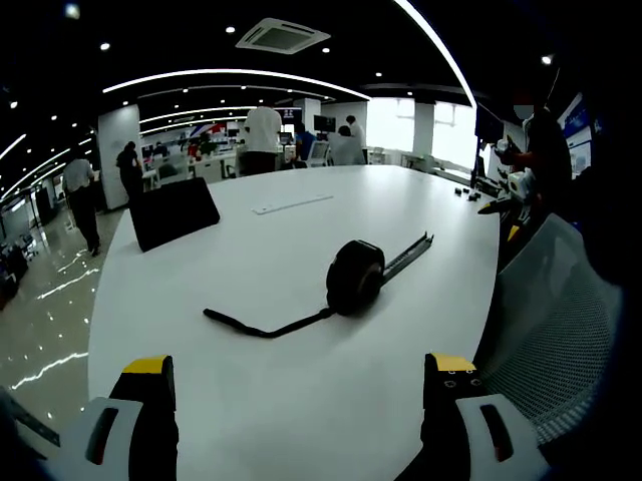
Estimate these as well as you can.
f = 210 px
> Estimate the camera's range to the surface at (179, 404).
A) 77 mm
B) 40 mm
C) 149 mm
C
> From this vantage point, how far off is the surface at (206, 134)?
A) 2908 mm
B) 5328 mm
B
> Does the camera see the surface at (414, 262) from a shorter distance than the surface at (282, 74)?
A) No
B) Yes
B
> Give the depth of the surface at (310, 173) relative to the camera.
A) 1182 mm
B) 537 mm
A
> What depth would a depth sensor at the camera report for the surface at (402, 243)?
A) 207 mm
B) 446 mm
B
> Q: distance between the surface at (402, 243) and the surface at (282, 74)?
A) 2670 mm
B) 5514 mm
B
